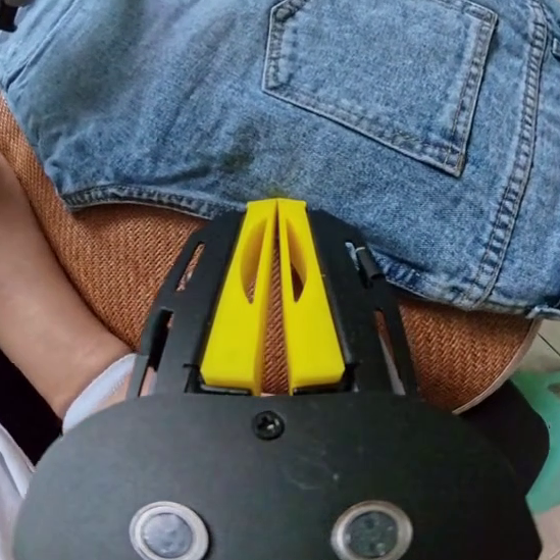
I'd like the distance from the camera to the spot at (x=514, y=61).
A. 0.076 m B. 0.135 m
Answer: B. 0.135 m
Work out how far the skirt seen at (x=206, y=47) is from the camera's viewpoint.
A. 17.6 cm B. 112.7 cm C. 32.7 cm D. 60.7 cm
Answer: A. 17.6 cm
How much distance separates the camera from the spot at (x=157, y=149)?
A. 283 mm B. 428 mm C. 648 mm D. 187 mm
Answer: D. 187 mm
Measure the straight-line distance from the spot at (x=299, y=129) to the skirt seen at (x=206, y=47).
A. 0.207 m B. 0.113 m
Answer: B. 0.113 m
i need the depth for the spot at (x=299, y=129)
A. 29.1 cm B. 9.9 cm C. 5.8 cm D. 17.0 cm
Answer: D. 17.0 cm
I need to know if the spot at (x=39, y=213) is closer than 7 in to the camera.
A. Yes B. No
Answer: B. No
